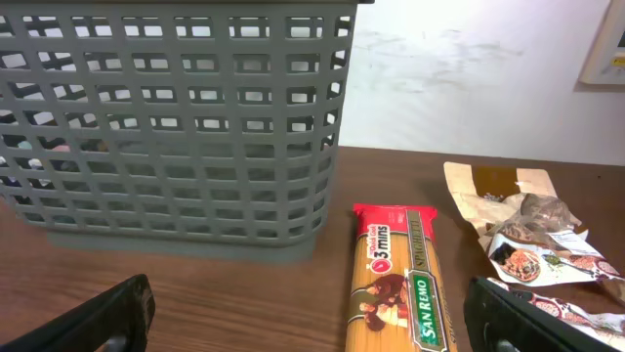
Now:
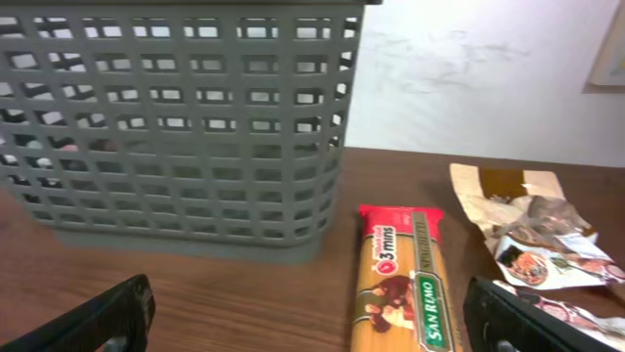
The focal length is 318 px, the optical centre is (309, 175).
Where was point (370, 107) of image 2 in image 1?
[365, 106]
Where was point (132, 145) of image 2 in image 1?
[124, 145]
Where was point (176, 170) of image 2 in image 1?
[169, 170]
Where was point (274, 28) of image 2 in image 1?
[267, 27]
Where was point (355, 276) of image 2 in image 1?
[350, 275]
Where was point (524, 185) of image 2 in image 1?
[517, 183]
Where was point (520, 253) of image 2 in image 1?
[513, 251]
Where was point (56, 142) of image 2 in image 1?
[47, 142]
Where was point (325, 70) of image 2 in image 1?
[318, 69]
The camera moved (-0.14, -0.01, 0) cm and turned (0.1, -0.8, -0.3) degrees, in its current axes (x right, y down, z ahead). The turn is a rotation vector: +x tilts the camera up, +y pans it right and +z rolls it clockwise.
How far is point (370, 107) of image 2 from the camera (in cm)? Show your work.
Same point in image 1: (365, 106)
Lens distortion: small
Corrected for the turn = (365, 106) rotated by (-0.1, 0.8, 0.3) degrees = (370, 107)
Parallax in x = 370 - 370 = 0 px, too small to triangulate
Depth by eye: about 58.7 cm
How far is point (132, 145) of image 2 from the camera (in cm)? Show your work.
Same point in image 1: (124, 145)
Lens distortion: small
Corrected for the turn = (124, 145) rotated by (-0.1, 0.8, 0.3) degrees = (130, 145)
Parallax in x = 130 - 132 = -2 px, too small to triangulate
Depth by eye: about 27.5 cm
